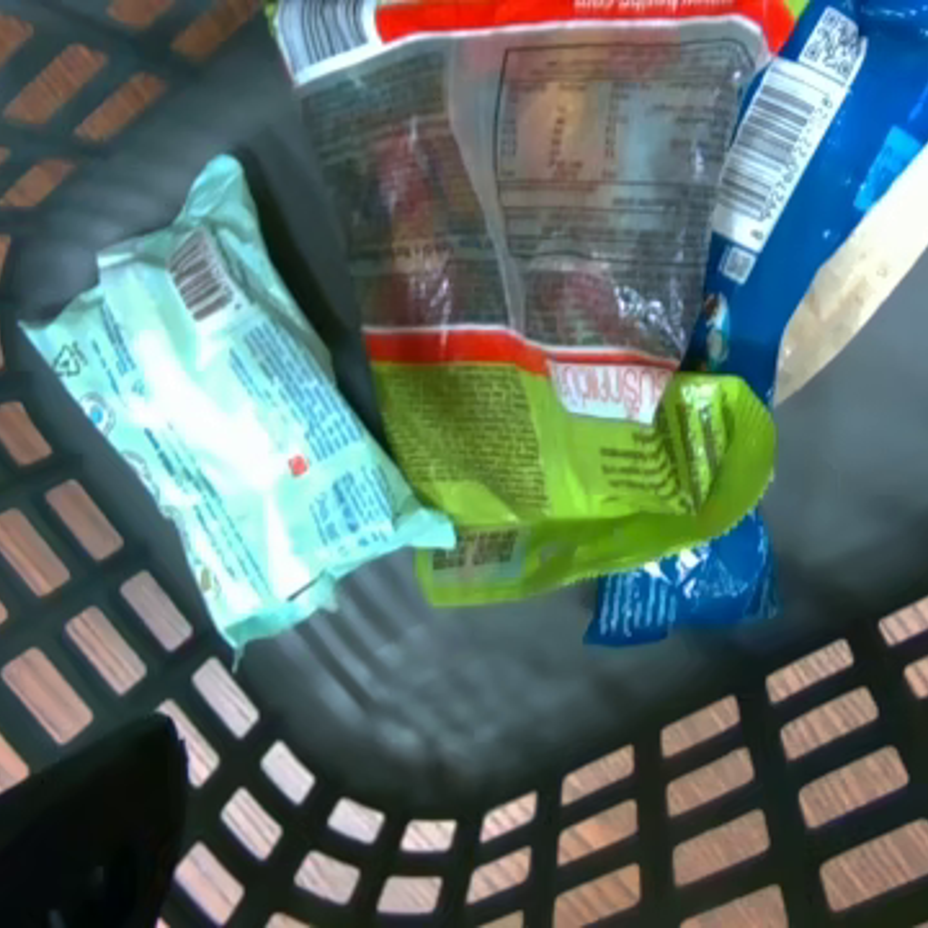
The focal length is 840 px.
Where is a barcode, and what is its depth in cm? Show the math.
Position in the image: (192, 266)
Edges: (183, 243), (216, 310)
Size in the image = √((216 − 183)² + (310 − 243)²) = 75 px
Actual size ≈ 2.1 cm
Depth = focal length × actual size ÷ size in the image = 840 × 2.1 ÷ 75 = 23.5 cm
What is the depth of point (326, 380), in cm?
23.3
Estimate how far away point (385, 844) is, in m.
0.27
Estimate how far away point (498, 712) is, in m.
0.29
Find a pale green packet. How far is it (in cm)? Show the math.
Position in the image: (181, 349)
Edges: (129, 243), (331, 588)
Size in the image = √((331 − 129)² + (588 − 243)²) = 400 px
Actual size ≈ 11.3 cm
Depth = focal length × actual size ÷ size in the image = 840 × 11.3 ÷ 400 = 23.7 cm
